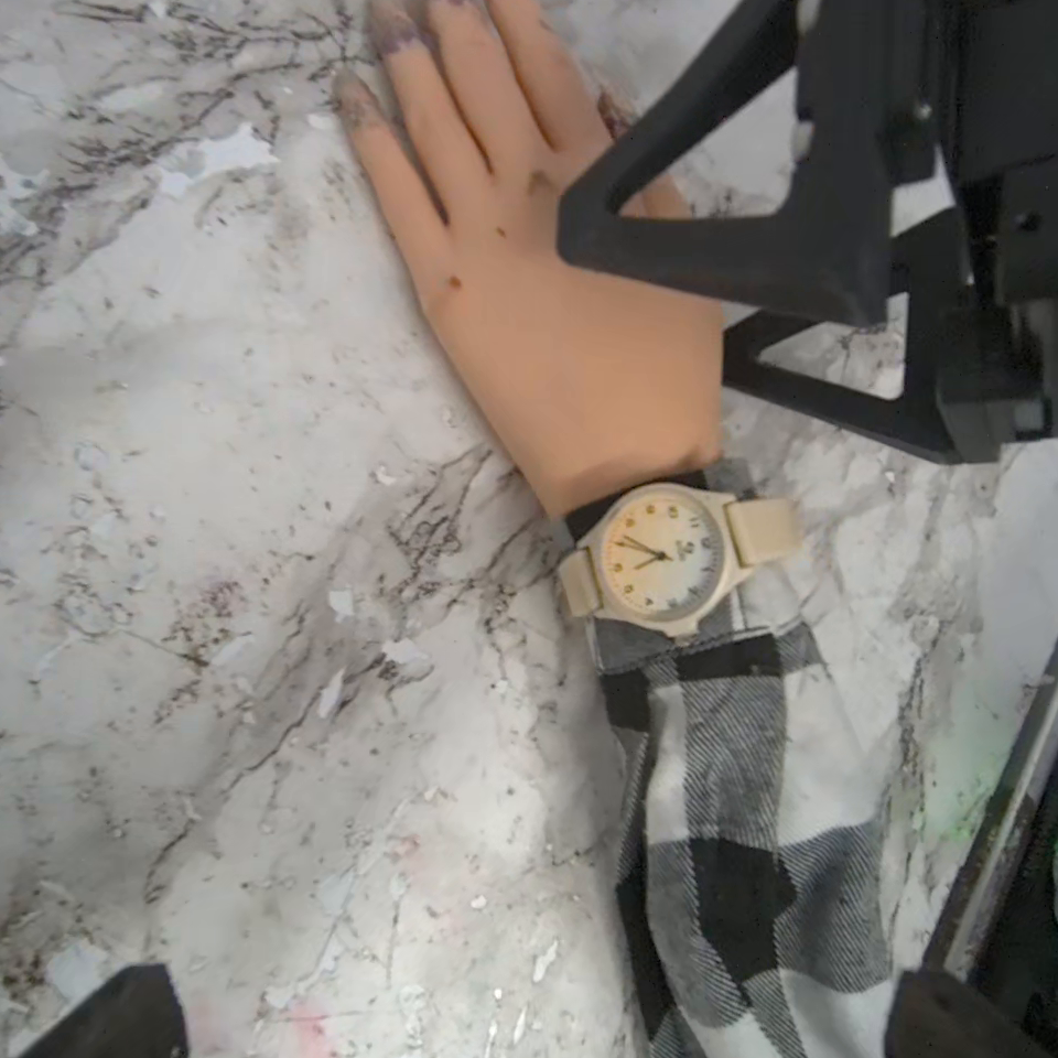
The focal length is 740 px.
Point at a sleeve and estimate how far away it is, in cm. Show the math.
Pixel: (754, 810)
Edge pixels: (623, 922), (877, 894)
Span in the image = sqrt((877 - 623)**2 + (922 - 894)**2) = 256 px
True span ~ 6.6 cm
Depth = focal length * true span / span in the image = 740 * 6.6 / 256 = 19.1 cm
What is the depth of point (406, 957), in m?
0.184
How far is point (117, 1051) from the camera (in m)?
0.082
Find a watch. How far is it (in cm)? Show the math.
Pixel: (673, 544)
Edge pixels: (666, 635), (691, 486)
Span in the image = sqrt((691 - 666)**2 + (635 - 486)**2) = 151 px
True span ~ 3.6 cm
Depth = focal length * true span / span in the image = 740 * 3.6 / 151 = 17.6 cm
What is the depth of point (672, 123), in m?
0.140
